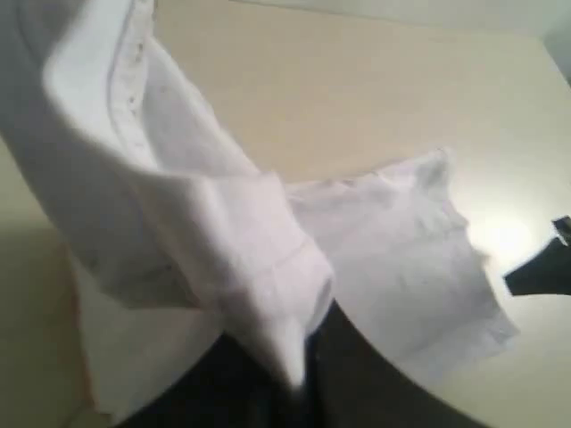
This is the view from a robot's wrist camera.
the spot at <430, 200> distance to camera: 48.4 centimeters
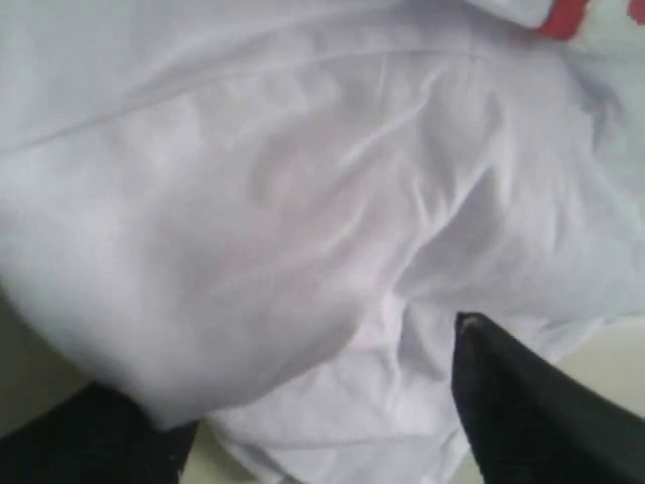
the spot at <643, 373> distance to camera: 31.1 centimeters
